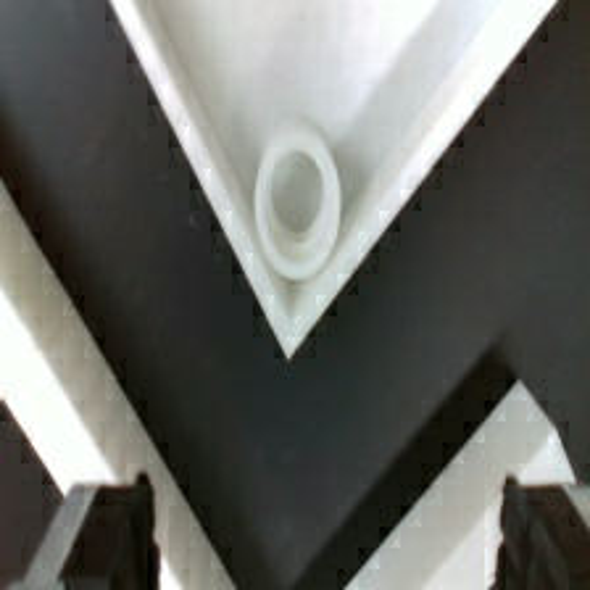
What's the z-distance of the round socket @ x=296, y=206 from the camera?

18.2 cm

Please compute the straight-line distance between point x=111, y=385 and the round socket @ x=296, y=206.

9.3 cm

From the camera, how far is point x=43, y=420?

16.5 cm

How far apart, point to point, are point x=75, y=454 and point x=388, y=138?

14.8 cm

